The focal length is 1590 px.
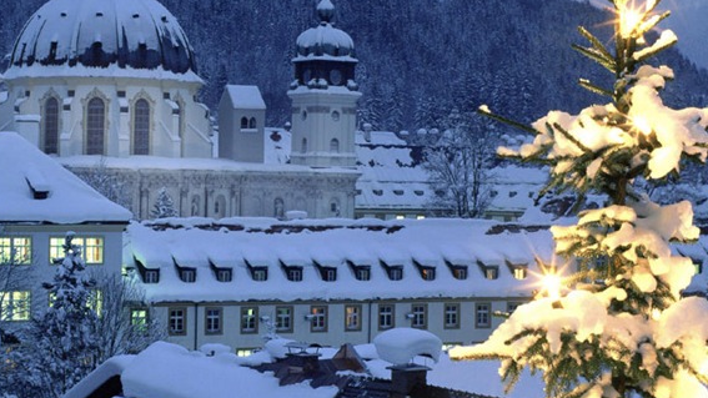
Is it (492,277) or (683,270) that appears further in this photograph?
(492,277)

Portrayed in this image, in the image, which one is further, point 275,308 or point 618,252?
point 275,308

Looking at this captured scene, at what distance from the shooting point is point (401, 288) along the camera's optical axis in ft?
241

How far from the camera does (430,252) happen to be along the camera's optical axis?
249ft

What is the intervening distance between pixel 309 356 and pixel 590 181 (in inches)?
1078

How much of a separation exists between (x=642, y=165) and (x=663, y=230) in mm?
299

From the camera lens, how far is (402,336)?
3114 cm

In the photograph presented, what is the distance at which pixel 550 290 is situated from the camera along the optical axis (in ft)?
22.6

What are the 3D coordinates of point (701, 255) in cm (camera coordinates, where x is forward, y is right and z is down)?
(7752, 1701, 274)

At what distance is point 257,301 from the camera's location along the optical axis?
7033 centimetres

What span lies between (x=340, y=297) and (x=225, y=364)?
125 feet

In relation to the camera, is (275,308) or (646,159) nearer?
(646,159)

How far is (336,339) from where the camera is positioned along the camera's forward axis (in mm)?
72535

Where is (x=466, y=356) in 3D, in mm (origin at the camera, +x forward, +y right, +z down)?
(7011, 498, 696)

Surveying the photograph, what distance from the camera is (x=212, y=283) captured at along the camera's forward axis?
7025 cm

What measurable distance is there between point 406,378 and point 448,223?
52149 millimetres

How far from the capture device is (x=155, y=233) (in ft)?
238

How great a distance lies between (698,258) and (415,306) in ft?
45.8

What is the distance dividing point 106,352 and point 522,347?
1966 inches

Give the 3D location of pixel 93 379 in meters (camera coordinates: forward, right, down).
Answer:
(35.68, -5.85, 4.06)

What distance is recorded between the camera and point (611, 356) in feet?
21.8
